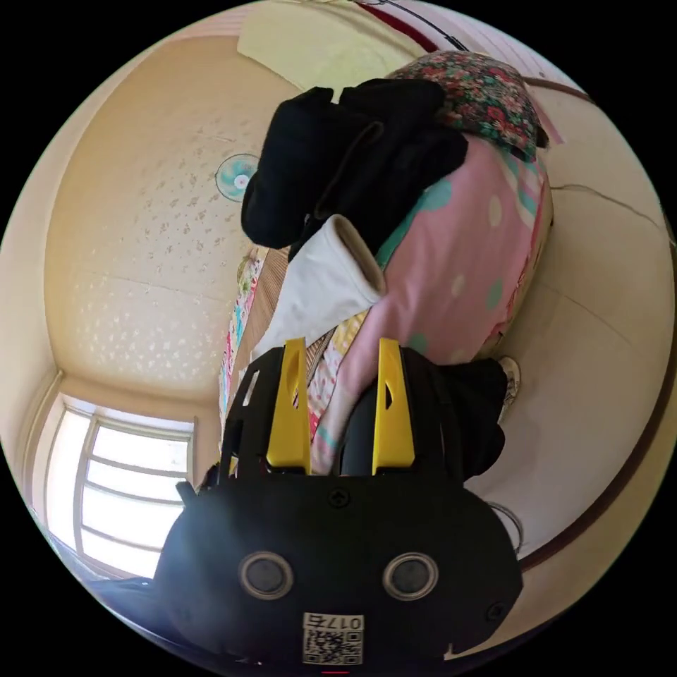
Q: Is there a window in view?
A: Yes, there is a bright window at the lower left.
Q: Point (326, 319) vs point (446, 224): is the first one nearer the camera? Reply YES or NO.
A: NO
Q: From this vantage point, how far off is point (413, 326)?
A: 0.237 m
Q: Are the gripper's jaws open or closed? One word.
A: Open
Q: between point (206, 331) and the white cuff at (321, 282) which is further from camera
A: point (206, 331)
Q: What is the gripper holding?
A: Nothing; its jaws are empty.
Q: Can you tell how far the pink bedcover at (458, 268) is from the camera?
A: 0.216 m
